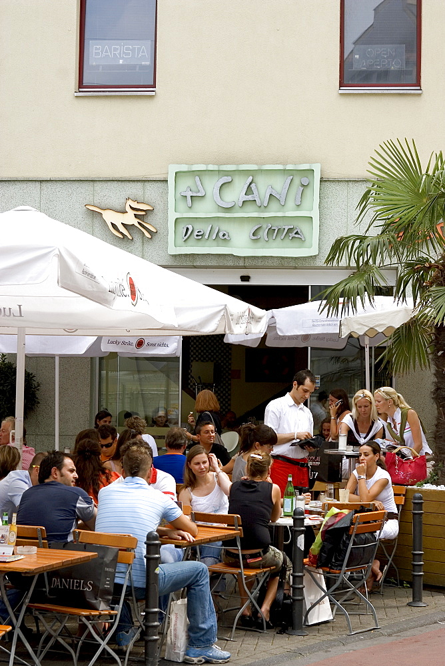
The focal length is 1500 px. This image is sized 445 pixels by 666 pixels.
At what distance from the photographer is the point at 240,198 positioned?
2364 centimetres

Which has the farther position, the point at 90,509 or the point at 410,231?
the point at 410,231

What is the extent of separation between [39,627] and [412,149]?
1486 cm

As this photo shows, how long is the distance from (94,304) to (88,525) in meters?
3.37

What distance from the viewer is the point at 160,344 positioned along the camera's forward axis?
2054 cm

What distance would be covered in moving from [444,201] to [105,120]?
10.6m

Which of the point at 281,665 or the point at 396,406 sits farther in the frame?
the point at 396,406

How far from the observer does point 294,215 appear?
23471 mm

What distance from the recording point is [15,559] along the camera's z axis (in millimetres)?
9096

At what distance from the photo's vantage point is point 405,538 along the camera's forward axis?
48.1ft

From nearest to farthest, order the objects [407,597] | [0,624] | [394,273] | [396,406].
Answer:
[0,624]
[407,597]
[396,406]
[394,273]

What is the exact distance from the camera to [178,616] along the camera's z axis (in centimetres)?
1013

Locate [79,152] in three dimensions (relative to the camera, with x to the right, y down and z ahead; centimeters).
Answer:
(-234, -295, 2456)

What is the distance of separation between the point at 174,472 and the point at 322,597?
3244 millimetres

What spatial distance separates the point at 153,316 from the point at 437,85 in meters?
13.5

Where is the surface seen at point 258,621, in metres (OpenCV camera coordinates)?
(0.28, 2.25, 11.71)

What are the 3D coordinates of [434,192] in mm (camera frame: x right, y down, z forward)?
(2190, -1447, 15480)

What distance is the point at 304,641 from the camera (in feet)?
36.9

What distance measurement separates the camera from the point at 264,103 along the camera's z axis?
24.1 meters

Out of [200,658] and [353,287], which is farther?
[353,287]

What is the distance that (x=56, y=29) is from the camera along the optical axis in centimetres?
2480

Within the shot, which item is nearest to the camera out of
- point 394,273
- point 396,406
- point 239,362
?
point 396,406

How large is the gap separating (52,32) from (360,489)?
13293mm
